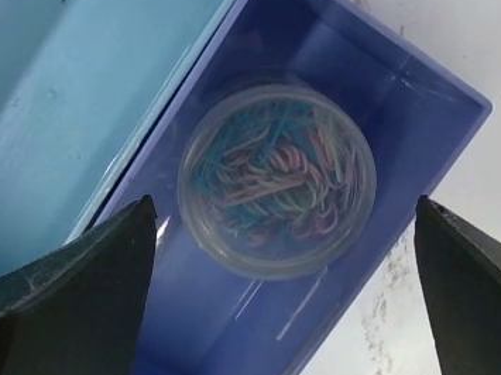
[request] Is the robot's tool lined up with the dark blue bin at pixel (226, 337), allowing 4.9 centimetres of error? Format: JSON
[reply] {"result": false}
